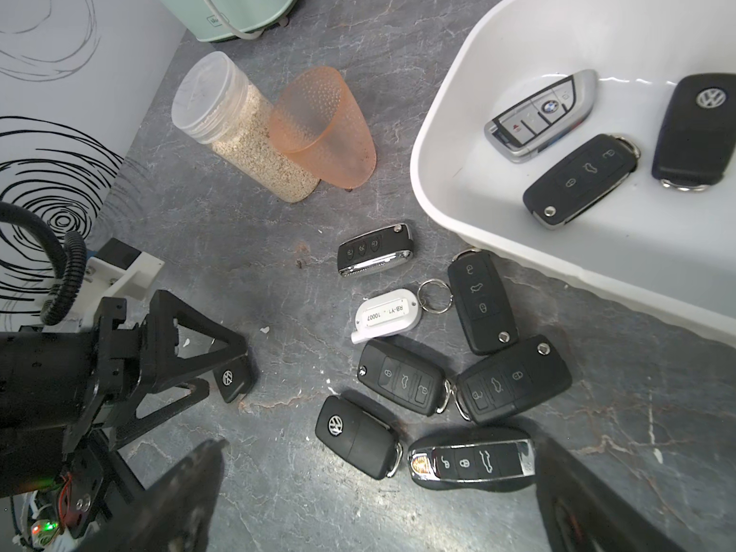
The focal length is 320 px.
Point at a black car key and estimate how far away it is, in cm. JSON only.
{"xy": [596, 167], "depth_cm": 20.1}
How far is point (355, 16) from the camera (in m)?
0.38
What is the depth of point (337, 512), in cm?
23.4
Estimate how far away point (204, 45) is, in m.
0.55
